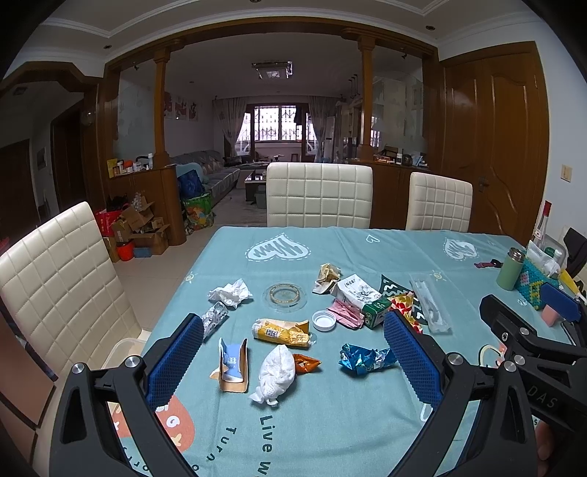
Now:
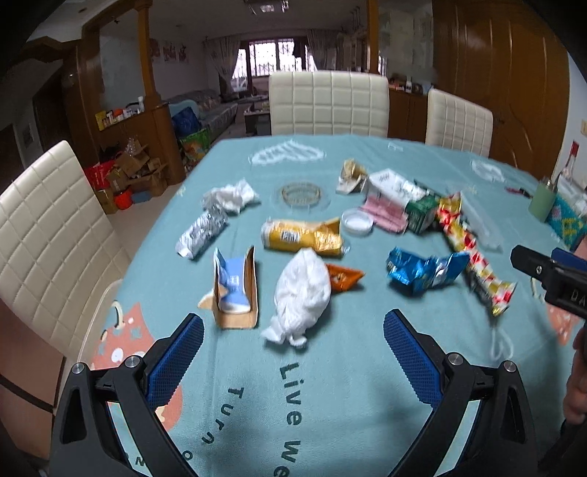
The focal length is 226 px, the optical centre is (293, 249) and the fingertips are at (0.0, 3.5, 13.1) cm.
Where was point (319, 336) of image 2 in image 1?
[287, 400]
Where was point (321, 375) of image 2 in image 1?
[287, 424]
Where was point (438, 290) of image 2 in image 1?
[380, 372]
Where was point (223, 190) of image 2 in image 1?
[225, 290]
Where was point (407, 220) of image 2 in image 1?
[363, 318]
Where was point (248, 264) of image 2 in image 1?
[242, 351]
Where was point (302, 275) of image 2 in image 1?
[277, 362]
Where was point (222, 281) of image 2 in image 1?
[224, 362]
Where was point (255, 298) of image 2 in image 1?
[246, 374]
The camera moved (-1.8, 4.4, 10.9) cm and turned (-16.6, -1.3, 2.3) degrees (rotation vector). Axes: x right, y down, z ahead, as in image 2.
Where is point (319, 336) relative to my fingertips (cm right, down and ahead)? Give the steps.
In image 1: (287, 400)
Lens distortion: too large to triangulate
Estimated depth ≈ 18.0 cm
Right of the camera ≈ 2.2 cm
Down from the camera ≈ 7.4 cm
Offset = (right, down, depth) - fingertips = (2.2, 7.4, 18.0) - (0.0, 3.5, 13.1) = (2.2, 3.9, 4.9) cm
Between the fingers? no
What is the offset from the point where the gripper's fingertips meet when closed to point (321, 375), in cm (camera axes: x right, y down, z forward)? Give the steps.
In image 1: (287, 424)
Lens distortion: too large to triangulate
Estimated depth ≈ 15.5 cm
Right of the camera ≈ 2.2 cm
Down from the camera ≈ 9.8 cm
Offset = (right, down, depth) - fingertips = (2.2, 9.8, 15.5) - (0.0, 3.5, 13.1) = (2.2, 6.3, 2.4) cm
Between the fingers? no
